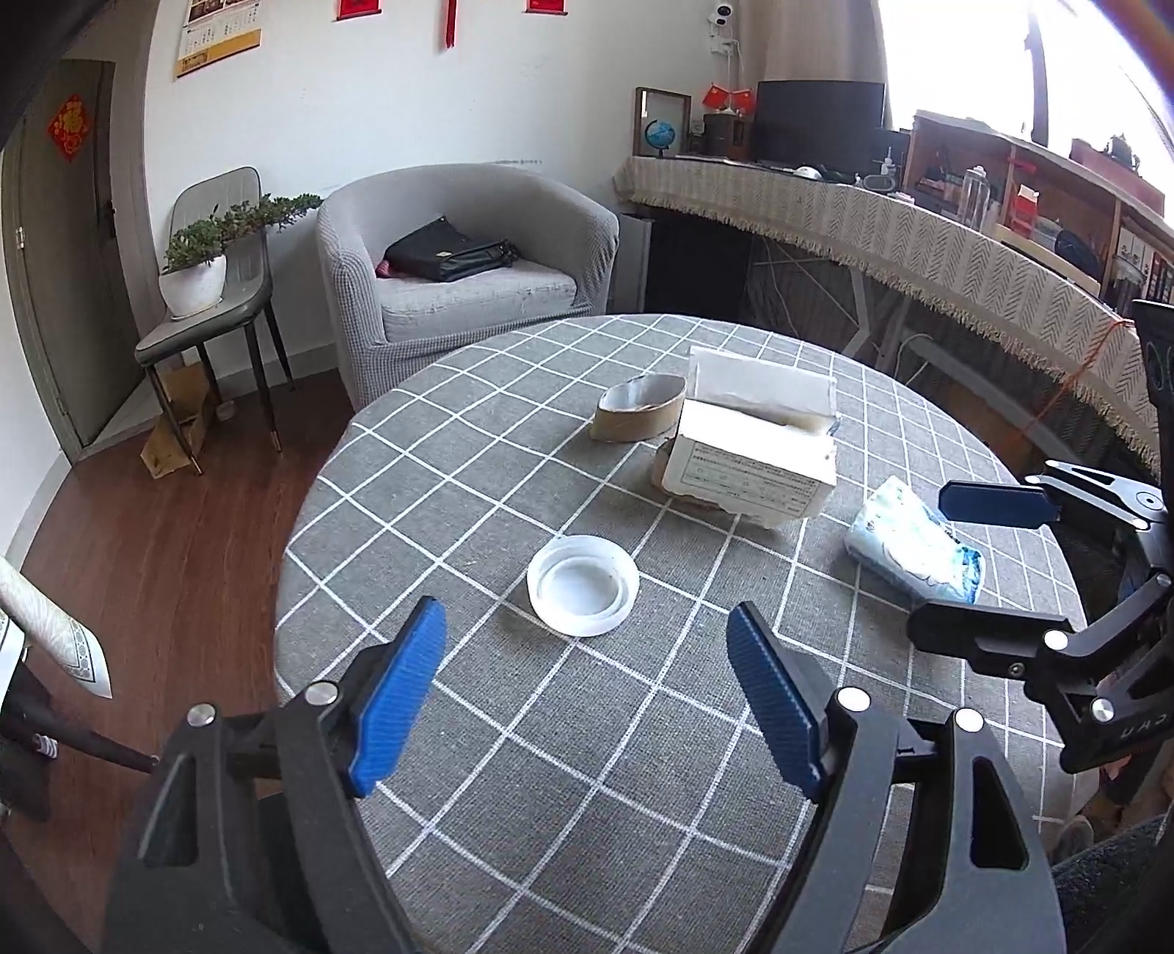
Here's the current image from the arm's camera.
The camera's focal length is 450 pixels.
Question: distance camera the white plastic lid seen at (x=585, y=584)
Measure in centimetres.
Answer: ~16.4 cm

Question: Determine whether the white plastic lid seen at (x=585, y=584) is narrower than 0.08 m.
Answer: yep

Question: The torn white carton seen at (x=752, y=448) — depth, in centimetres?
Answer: ~18.0 cm

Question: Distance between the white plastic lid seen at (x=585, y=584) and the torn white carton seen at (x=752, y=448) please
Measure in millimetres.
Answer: ~89 mm

